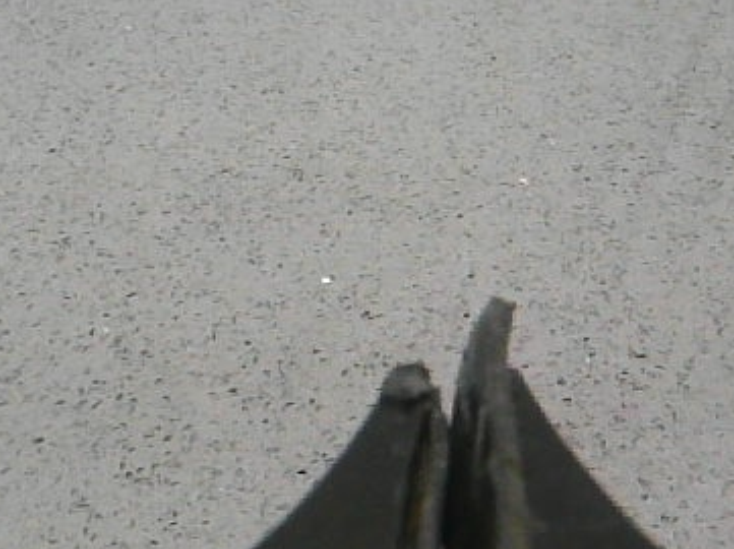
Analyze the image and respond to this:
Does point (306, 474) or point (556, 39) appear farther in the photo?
point (556, 39)

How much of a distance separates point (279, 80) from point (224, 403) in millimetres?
187

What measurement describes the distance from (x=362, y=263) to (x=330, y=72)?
133 millimetres

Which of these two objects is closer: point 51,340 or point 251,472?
point 251,472

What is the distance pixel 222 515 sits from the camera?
11.04 inches

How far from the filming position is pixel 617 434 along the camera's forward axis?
29.8 centimetres

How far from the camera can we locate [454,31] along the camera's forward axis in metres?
0.482

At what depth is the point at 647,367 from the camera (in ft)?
1.041

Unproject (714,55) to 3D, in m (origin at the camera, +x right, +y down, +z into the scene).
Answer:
(0.169, -0.106, 0.467)

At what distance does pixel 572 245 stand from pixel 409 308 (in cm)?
6.9

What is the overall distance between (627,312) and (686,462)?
6.3cm

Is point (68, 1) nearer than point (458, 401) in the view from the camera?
No

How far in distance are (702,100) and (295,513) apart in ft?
1.295

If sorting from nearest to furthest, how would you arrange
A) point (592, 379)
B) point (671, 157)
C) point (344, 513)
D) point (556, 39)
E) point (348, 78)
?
point (344, 513), point (592, 379), point (671, 157), point (348, 78), point (556, 39)

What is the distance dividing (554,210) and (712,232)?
6.0cm

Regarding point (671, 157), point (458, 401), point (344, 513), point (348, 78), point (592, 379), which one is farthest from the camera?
point (348, 78)

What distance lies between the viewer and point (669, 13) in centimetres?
49.9

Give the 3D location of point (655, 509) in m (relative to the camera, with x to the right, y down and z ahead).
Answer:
(0.081, 0.066, 0.278)

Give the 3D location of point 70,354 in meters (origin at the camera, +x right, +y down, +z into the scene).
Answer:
(-0.092, 0.025, 0.325)

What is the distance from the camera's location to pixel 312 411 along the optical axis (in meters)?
0.306

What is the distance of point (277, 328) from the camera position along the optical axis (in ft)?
1.091

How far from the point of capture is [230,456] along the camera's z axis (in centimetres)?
29.4

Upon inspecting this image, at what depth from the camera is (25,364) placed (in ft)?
1.057
